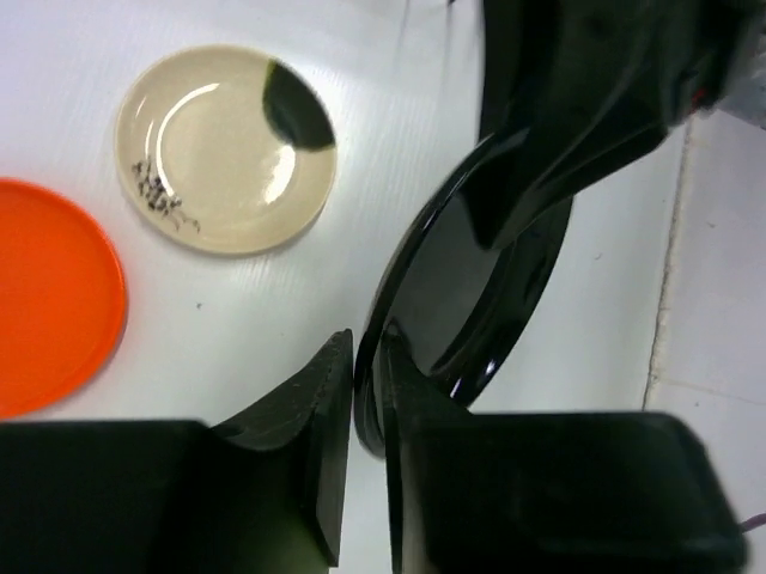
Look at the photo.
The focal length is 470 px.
Input: Facing the same way as the lens, would the beige plate seen at (224,140) be off to your left or right?
Output: left
Input: Could the gripper sweep through the whole left half of the photo and hit the beige plate seen at (224,140)?
Output: yes
Input: To look directly at the orange plate seen at (62,284), should a person sharing the camera's viewpoint turn right or left?
Output: left
